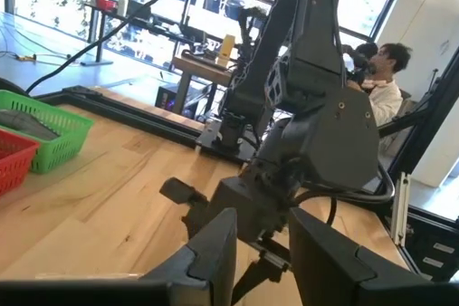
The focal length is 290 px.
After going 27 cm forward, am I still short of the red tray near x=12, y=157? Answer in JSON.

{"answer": false}

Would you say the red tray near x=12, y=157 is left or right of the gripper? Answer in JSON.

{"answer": "left"}

